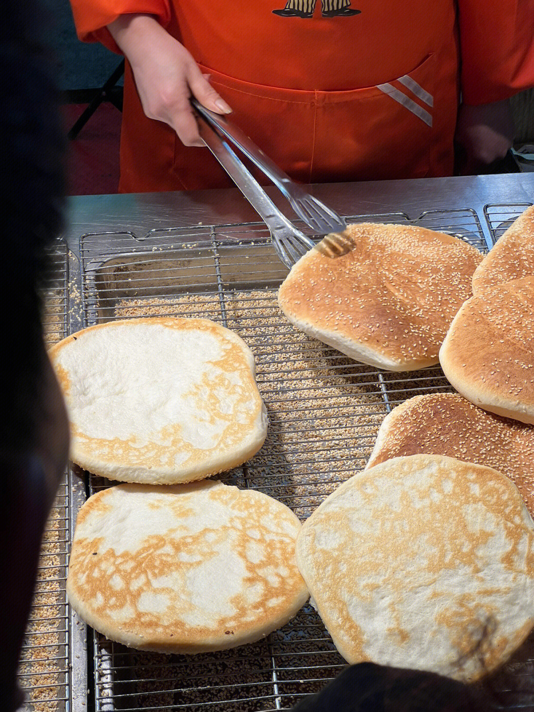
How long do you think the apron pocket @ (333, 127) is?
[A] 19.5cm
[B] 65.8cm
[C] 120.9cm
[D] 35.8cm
[D]
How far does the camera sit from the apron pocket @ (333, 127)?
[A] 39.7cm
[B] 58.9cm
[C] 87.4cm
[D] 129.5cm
[D]
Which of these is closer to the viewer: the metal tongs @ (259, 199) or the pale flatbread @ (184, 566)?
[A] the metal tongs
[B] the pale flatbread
[B]
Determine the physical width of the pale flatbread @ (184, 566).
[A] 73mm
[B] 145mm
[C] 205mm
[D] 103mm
[C]
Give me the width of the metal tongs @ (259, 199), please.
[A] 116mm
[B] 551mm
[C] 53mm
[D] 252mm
[C]
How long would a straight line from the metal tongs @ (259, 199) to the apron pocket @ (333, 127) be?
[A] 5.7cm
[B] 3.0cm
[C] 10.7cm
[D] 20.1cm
[D]
